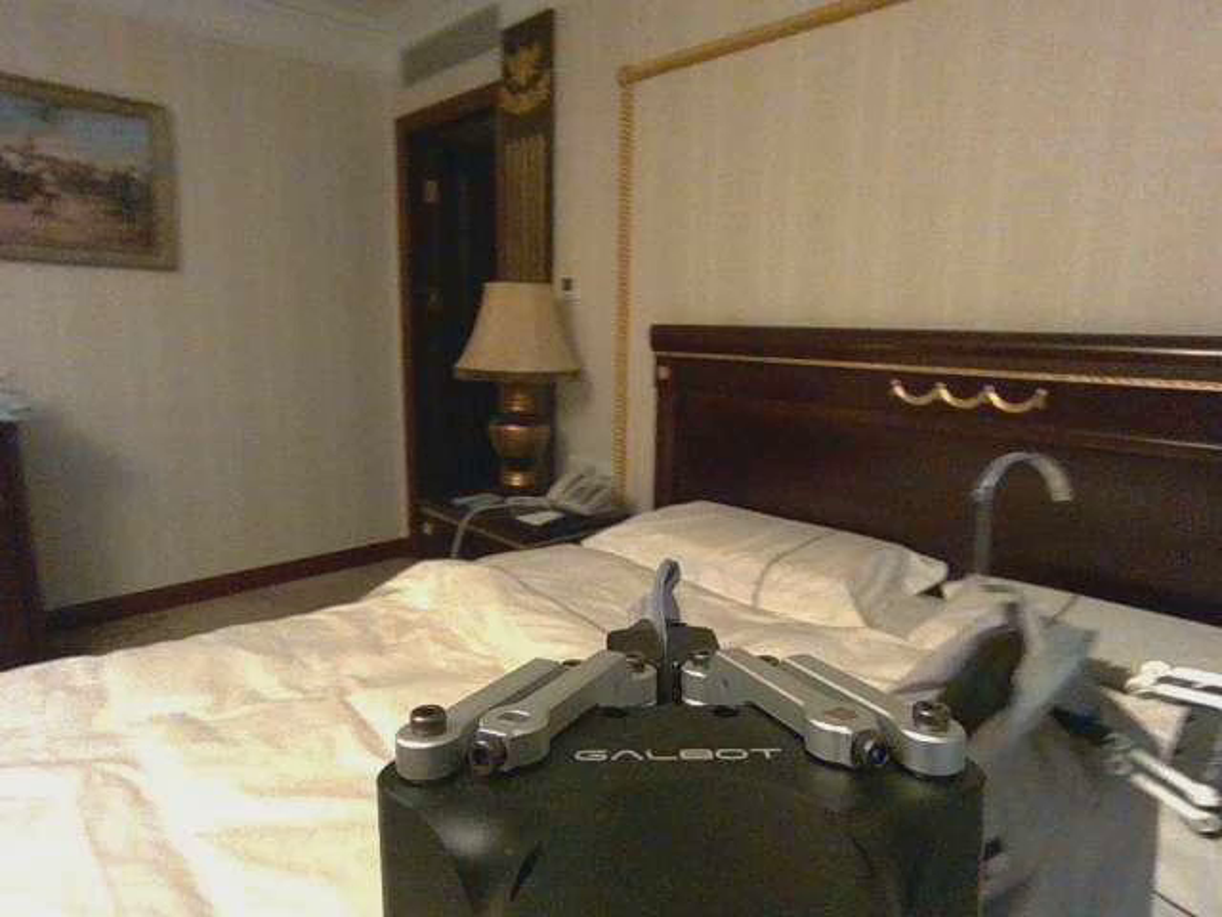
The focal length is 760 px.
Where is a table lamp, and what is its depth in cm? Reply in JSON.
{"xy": [516, 341], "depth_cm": 249.6}
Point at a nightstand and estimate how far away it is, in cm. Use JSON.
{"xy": [518, 530], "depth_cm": 226.8}
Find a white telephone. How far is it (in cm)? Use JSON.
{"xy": [583, 491], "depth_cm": 247.2}
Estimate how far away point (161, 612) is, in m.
3.121
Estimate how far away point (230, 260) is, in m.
3.154
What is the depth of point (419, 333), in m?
3.655
